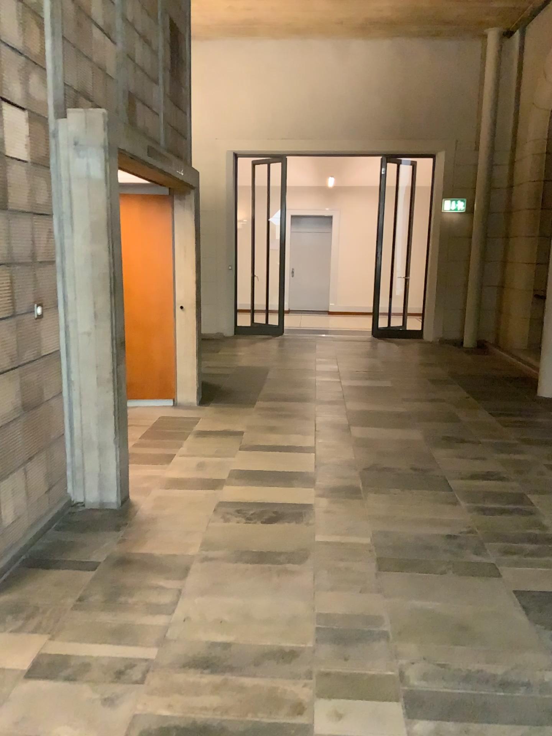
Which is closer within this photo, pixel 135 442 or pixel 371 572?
pixel 371 572

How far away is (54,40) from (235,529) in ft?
9.27

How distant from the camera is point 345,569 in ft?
9.73

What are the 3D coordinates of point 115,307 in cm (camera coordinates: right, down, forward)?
(-91, -30, 348)

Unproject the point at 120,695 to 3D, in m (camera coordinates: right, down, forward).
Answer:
(-0.53, 1.16, 2.11)

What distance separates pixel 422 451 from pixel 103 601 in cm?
278

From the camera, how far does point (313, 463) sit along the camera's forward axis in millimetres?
4402

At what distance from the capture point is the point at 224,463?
4.38 metres

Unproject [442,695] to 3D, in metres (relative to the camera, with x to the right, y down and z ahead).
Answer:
(0.59, 1.17, 2.14)

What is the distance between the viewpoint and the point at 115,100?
4238 mm

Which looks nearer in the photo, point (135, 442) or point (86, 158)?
point (86, 158)

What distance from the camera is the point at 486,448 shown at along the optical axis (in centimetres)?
478

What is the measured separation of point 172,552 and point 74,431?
1001 millimetres

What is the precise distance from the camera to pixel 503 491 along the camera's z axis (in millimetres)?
3943

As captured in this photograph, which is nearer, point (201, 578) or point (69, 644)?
point (69, 644)

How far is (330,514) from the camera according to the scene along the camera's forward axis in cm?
357

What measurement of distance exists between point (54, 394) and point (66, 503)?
2.22 ft

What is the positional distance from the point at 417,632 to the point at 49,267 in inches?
102

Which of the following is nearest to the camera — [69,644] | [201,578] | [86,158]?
[69,644]

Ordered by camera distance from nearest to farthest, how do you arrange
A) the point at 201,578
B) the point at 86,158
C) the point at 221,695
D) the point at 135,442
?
the point at 221,695 < the point at 201,578 < the point at 86,158 < the point at 135,442

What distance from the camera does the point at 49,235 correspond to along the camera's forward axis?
332 centimetres

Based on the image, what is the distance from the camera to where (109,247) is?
11.1 ft

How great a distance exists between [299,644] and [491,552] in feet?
4.17
